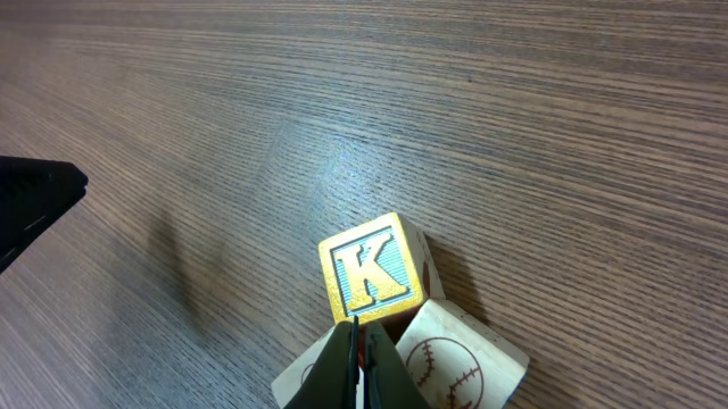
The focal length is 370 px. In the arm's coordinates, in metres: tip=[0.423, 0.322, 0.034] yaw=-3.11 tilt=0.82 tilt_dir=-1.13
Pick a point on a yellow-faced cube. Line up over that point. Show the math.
Yellow-faced cube: at (380, 272)
Where the gripper would land: (407, 333)
Offset right in the image ~ 0.002 m
Offset up in the image ~ 0.019 m
Image right, in the arm's axes = (cos(yaw), sin(yaw)) = (cos(-3.11), sin(-3.11)) = (-1.000, -0.032)
Image up, in the arm's axes = (-sin(yaw), cos(yaw)) = (0.032, -1.000)
Move = offset right * image right + offset up * image up = 0.002 * (-1.000, -0.032) + 0.019 * (0.032, -1.000) = (-0.001, -0.019) m
New position = tip + move = (0.423, 0.322) + (-0.001, -0.019) = (0.422, 0.303) m
Distance to move = sqrt((-0.001)**2 + (-0.019)**2) = 0.019 m
Already lined up (within 0.02 m)? 0.019 < 0.02, so yes
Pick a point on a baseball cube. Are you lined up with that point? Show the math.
Baseball cube: at (466, 365)
Where the gripper would land: (407, 333)
Offset right in the image ~ 0.025 m
Offset up in the image ~ -0.007 m
Image right, in the arm's axes = (cos(yaw), sin(yaw)) = (cos(-3.11), sin(-3.11)) = (-1.000, -0.032)
Image up, in the arm's axes = (-sin(yaw), cos(yaw)) = (0.032, -1.000)
Move = offset right * image right + offset up * image up = 0.025 * (-1.000, -0.032) + (-0.007) * (0.032, -1.000) = (-0.025, 0.006) m
New position = tip + move = (0.423, 0.322) + (-0.025, 0.006) = (0.398, 0.328) m
Distance to move = sqrt((-0.025)**2 + 0.006**2) = 0.026 m
Lined up (within 0.02 m)? 0.026 >= 0.02, so no
